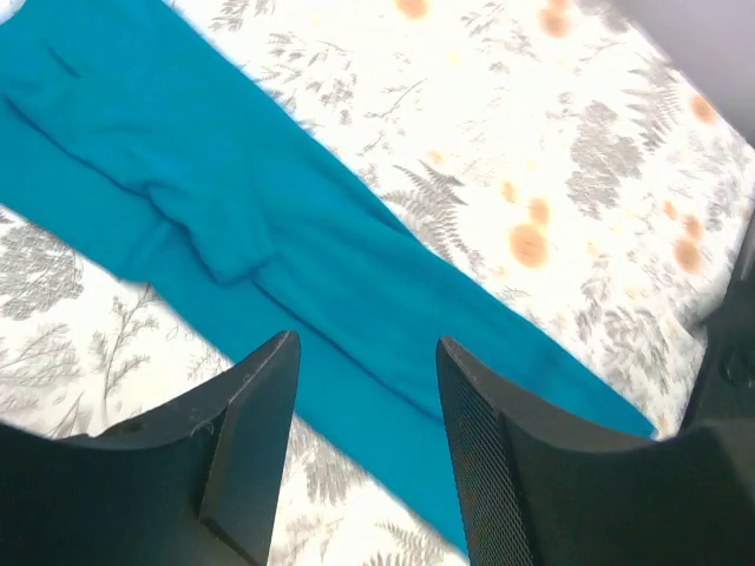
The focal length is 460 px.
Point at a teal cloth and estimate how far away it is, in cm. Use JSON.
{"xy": [148, 153], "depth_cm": 31.1}
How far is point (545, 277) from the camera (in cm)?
43.2
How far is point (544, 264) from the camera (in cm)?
43.5
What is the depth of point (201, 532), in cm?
6.8
